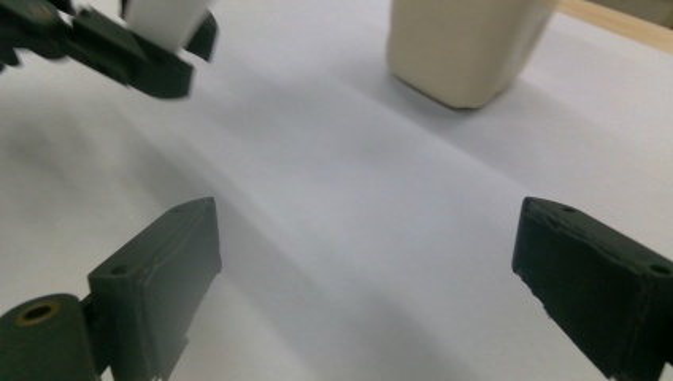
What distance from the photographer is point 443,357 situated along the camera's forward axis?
0.453 feet

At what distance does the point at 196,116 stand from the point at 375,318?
0.167 meters

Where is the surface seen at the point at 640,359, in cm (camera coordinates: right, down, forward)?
(5.6, 3.1, 6.3)

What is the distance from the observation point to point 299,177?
19.4cm

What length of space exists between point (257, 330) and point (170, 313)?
0.271ft

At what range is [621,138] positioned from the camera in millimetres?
216

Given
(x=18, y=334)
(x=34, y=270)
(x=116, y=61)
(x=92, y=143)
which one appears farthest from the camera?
(x=92, y=143)

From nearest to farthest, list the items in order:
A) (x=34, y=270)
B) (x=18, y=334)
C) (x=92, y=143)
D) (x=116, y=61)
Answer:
(x=18, y=334) < (x=116, y=61) < (x=34, y=270) < (x=92, y=143)

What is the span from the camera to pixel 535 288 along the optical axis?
3.48 inches

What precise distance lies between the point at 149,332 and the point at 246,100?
0.639ft

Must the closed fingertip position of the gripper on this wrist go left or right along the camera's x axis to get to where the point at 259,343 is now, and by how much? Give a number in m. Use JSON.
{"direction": "left", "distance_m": 0.040}

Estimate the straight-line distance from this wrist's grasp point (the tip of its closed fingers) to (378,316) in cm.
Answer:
6.0

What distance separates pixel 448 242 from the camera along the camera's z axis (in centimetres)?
17.0

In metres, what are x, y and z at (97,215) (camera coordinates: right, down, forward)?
(-0.123, 0.013, 0.177)

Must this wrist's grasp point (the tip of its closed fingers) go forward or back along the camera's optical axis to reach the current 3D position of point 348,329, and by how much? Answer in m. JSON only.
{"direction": "forward", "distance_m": 0.032}

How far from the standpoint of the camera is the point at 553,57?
0.890 feet

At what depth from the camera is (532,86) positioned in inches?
9.78

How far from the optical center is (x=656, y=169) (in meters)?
0.202

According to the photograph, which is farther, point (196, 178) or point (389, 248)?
point (196, 178)

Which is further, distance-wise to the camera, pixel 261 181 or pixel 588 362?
pixel 261 181

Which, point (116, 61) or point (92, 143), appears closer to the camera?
point (116, 61)

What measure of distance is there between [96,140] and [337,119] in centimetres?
14.9

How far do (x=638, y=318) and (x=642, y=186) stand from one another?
0.585 ft

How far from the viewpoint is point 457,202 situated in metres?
0.185

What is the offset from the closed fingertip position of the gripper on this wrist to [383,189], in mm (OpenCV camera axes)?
(17, -7, 77)

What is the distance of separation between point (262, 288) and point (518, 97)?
8.33 inches

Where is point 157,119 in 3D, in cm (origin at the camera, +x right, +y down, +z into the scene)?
(-11.5, -4.5, 22.2)
